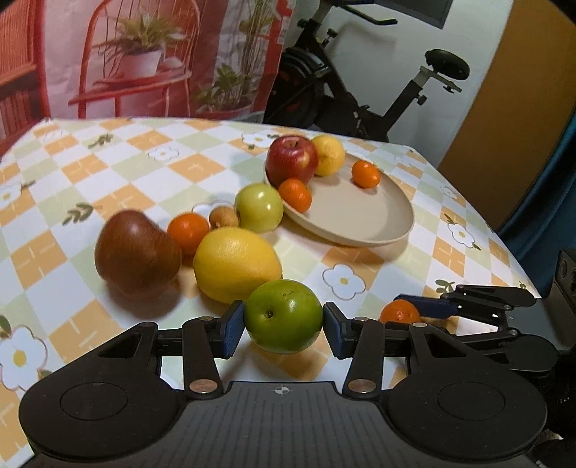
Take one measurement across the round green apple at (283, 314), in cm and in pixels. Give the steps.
True size ≈ 4.0 cm
Edge pixels: (283, 279), (283, 354)
Apparent size = 354 − 279 = 75 px
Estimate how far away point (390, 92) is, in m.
1.18
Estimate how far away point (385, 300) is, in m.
0.24
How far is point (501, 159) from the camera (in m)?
0.61
